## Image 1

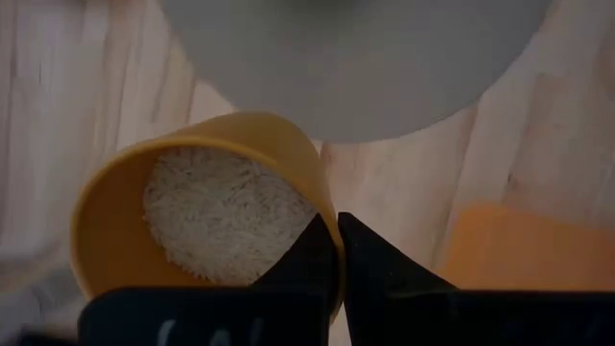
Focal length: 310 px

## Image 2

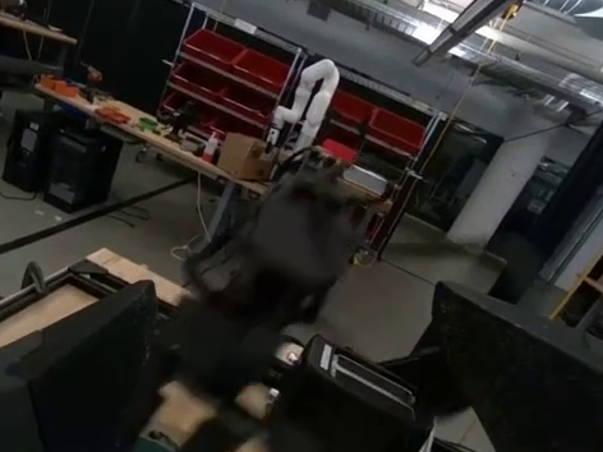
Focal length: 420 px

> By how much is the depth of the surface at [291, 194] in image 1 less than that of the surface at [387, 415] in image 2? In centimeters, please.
50.3
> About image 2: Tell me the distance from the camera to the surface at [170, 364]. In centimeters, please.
27.3
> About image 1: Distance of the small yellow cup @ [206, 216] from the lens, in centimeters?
12.7
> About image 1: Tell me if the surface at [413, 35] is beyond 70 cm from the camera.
no
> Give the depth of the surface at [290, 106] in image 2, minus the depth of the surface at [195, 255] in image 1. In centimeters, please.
265.3
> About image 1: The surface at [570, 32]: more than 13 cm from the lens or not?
yes
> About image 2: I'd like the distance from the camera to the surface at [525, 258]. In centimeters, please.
67.3
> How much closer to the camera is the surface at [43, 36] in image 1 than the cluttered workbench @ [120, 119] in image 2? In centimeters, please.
262.5
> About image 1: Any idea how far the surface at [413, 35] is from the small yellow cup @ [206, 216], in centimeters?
26.2
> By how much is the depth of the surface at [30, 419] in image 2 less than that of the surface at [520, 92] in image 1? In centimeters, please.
24.2
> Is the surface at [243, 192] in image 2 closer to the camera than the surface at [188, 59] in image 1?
no
